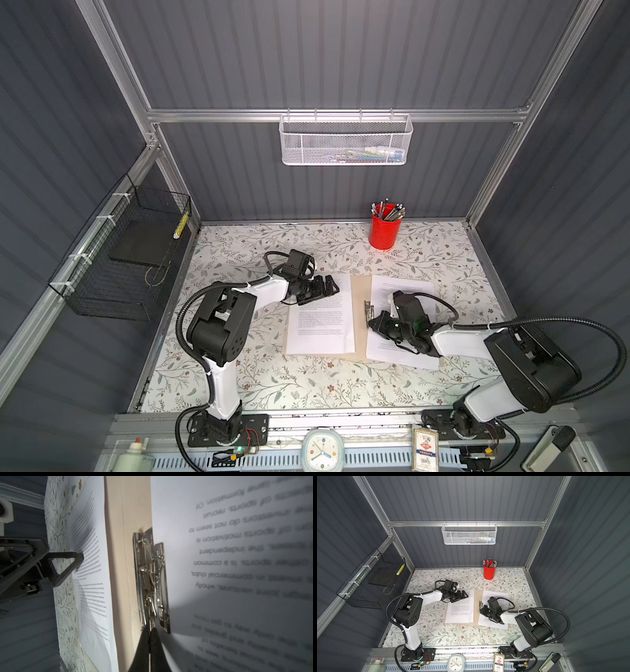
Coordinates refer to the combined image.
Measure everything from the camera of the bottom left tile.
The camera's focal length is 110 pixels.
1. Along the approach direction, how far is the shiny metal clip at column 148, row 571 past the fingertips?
Approximately 2.6 centimetres.
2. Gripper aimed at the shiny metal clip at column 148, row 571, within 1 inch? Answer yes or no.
No.
